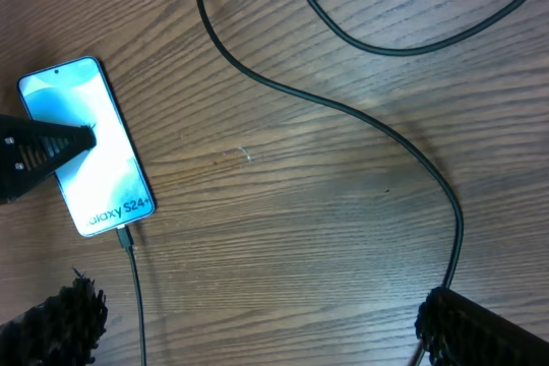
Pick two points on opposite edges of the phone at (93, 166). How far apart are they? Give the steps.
Real size ~ 16.3 cm
Opposite edges: (54, 66), (117, 224)
Size in the image = sqrt((117 - 54)**2 + (224 - 66)**2) = 170 px
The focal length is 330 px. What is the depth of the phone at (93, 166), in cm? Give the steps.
Distance from the camera = focal length * real size / size in the image = 330 * 16.3 / 170 = 31.6 cm
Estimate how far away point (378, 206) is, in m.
0.253
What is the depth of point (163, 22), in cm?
27.7
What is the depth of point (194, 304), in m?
0.342
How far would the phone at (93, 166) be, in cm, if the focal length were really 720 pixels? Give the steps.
Distance from the camera = focal length * real size / size in the image = 720 * 16.3 / 170 = 69.0 cm
